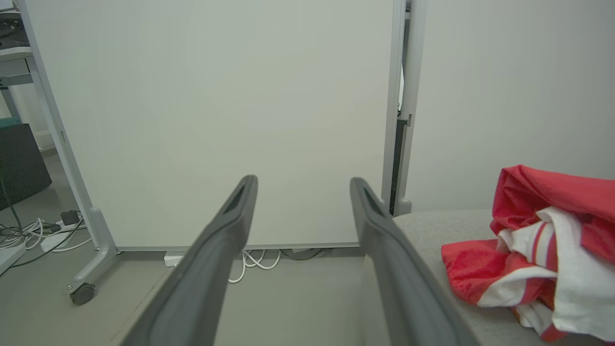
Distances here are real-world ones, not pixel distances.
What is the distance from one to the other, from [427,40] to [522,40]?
23.9cm

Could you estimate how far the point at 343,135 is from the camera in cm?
66.7

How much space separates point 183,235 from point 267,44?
0.672 m

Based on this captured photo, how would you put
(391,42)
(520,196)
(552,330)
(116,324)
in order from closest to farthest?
(552,330) → (520,196) → (391,42) → (116,324)

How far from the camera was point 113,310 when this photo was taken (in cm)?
67.9

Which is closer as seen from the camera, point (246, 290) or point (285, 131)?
point (285, 131)

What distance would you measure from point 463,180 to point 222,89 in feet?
2.470

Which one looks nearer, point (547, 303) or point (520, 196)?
point (547, 303)

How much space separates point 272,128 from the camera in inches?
26.19

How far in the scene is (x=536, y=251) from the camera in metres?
0.209

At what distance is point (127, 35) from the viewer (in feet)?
1.931

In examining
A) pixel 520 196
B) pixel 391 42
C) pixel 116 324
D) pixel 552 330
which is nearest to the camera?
pixel 552 330

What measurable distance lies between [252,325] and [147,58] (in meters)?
0.765

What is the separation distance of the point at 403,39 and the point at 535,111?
1.380 ft

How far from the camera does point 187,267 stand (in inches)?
2.48

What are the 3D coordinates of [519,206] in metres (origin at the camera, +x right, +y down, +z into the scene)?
(0.252, 0.041, 0.265)

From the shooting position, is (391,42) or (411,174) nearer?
(391,42)

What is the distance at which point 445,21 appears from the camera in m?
0.551

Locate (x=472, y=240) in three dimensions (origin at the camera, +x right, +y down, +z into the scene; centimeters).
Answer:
(21.9, 9.1, 30.0)

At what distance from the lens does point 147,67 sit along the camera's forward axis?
61.6 cm

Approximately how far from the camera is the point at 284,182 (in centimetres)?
72.7

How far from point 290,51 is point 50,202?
6.213ft

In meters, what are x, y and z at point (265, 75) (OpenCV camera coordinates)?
(-0.101, -0.252, 0.615)
